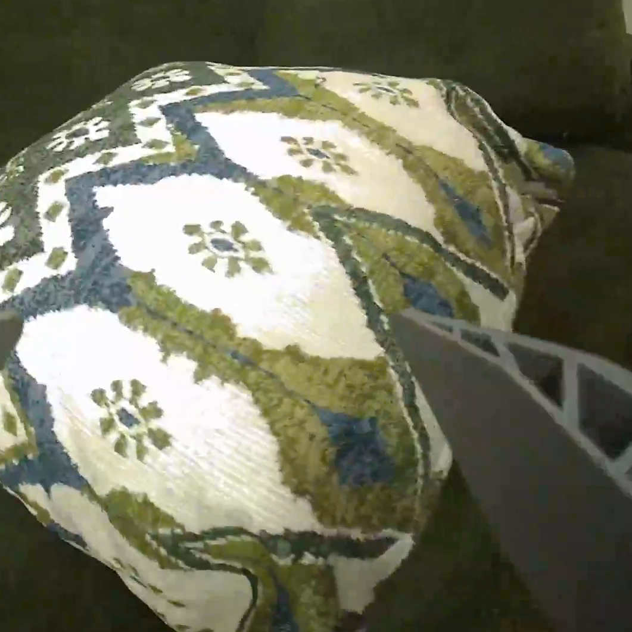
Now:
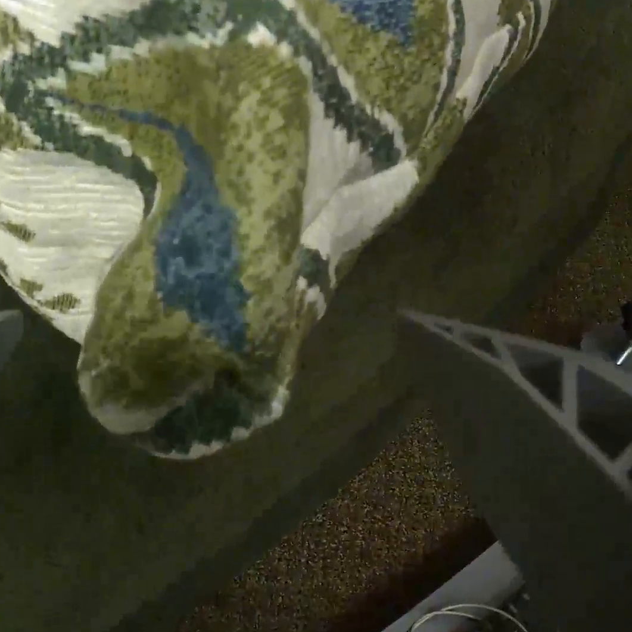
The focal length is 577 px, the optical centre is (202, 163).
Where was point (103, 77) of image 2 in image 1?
[224, 545]
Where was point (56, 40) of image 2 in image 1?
[198, 532]
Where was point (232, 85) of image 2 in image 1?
[298, 579]
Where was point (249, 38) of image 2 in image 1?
[303, 558]
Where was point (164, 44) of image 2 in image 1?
[259, 546]
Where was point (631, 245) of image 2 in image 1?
out of view
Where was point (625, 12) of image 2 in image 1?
[604, 222]
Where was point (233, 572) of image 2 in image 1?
out of view
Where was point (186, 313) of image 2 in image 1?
out of view
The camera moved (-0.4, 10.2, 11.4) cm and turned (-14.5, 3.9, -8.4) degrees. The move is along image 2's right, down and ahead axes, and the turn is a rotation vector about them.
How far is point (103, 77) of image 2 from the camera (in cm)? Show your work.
Same point in image 1: (224, 545)
Lens distortion: too large to triangulate
Estimated depth ≈ 11.7 cm
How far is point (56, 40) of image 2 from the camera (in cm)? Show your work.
Same point in image 1: (198, 532)
Lens distortion: too large to triangulate
Estimated depth ≈ 11.5 cm
